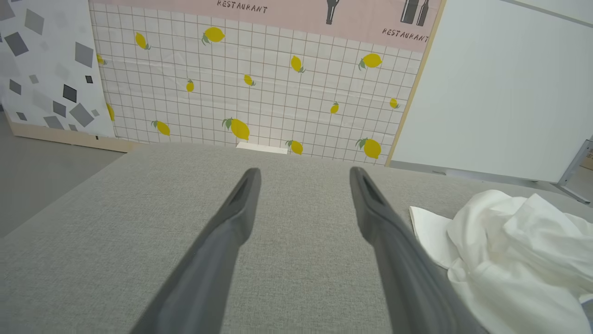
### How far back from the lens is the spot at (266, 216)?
That's 299 millimeters.

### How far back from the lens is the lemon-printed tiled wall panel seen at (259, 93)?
That's 904 millimeters.

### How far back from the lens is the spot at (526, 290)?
That's 199 millimeters.

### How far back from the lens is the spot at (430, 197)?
That's 397 millimeters.

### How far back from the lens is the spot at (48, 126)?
That's 992 millimeters.

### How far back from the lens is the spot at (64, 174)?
That's 875 millimeters.

